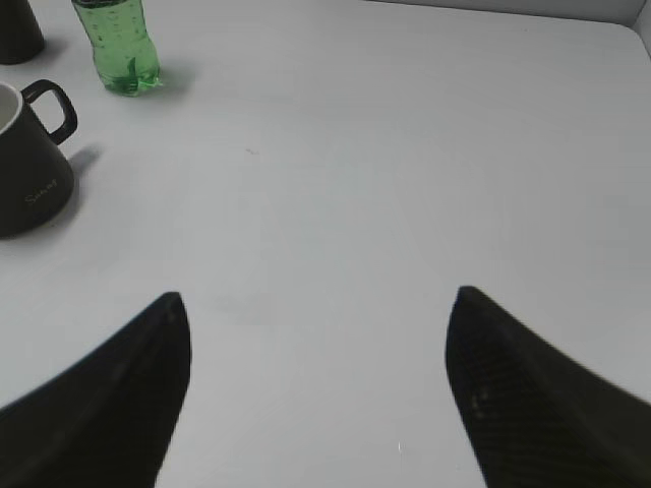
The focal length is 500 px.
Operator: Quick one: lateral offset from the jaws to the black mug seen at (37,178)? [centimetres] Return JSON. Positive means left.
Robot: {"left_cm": 20.8}
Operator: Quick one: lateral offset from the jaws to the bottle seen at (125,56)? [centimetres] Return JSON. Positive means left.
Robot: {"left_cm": 17.7}
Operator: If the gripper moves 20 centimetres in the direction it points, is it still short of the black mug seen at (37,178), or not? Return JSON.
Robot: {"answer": true}
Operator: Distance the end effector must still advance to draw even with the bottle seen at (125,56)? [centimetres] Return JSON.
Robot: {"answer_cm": 40.0}
